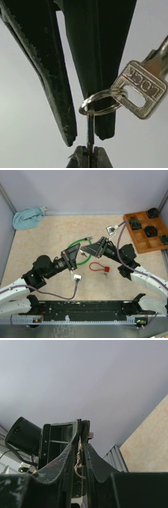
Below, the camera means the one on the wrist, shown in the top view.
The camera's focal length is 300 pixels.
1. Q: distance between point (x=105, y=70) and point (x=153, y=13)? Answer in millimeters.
648 mm
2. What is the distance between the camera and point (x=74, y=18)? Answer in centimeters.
14 cm
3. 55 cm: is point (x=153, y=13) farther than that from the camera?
Yes
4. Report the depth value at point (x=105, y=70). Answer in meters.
0.12 m
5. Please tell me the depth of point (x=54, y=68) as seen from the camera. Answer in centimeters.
11 cm
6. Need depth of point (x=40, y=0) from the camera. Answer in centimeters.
11 cm
